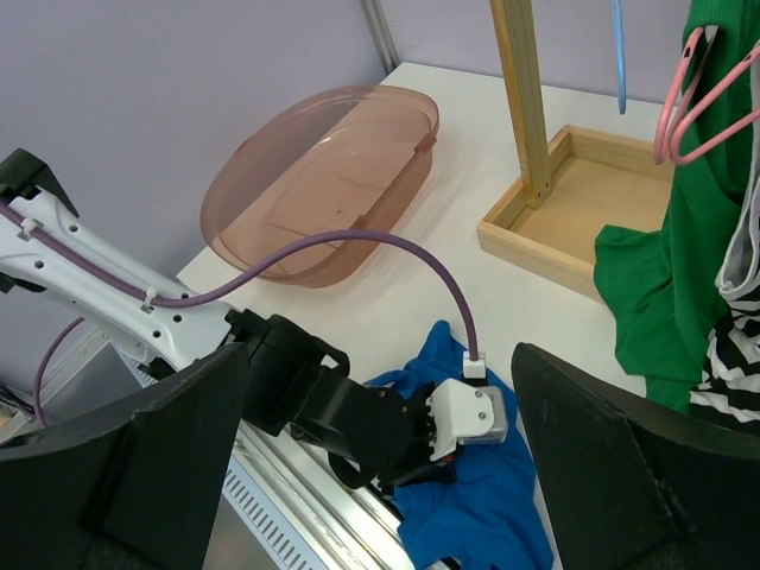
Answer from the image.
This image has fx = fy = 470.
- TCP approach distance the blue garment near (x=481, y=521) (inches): 1.4
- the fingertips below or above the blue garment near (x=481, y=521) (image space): above
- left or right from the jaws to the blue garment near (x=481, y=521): right
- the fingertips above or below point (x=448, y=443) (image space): above
